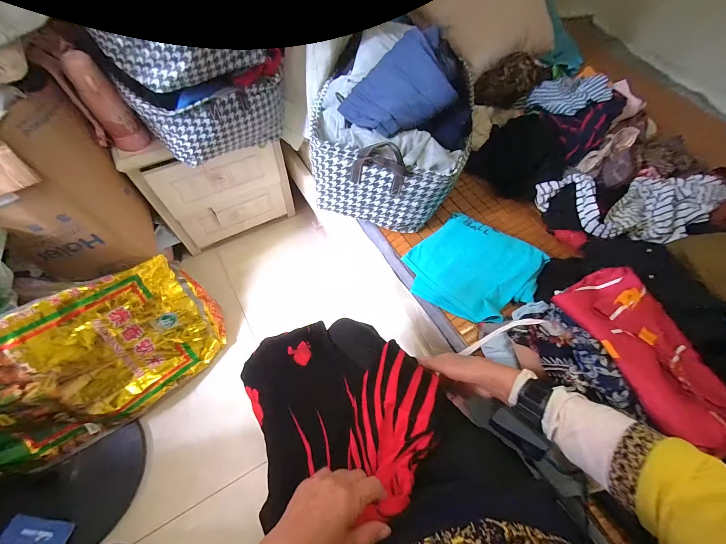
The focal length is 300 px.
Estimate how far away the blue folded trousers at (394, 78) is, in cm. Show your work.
Opposite edges: (438, 31), (350, 123)
Actual span: about 23.4 cm
Span in the image = sqrt((438 - 350)^2 + (123 - 31)^2) = 127 px
Distance from the camera = focal length * actual span / span in the image = 300 * 23.4 / 127 = 55.3 cm
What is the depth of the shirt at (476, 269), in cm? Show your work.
Opposite edges: (413, 247), (534, 300)
Actual span: about 28.6 cm
Span in the image = sqrt((534 - 413)^2 + (300 - 247)^2) = 132 px
Distance from the camera = focal length * actual span / span in the image = 300 * 28.6 / 132 = 65.0 cm
